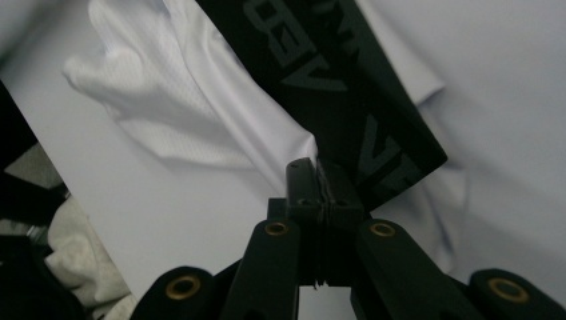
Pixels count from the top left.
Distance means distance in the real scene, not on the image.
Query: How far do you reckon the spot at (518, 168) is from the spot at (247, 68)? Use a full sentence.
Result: Measured in 3D, the distance from the spot at (518, 168) to the spot at (247, 68) is 118 millimetres.
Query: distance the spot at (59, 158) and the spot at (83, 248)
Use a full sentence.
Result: Measured point to point, the spot at (59, 158) and the spot at (83, 248) are 147 millimetres apart.
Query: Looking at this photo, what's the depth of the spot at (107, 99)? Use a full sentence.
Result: In camera coordinates, the spot at (107, 99) has a depth of 173 millimetres.
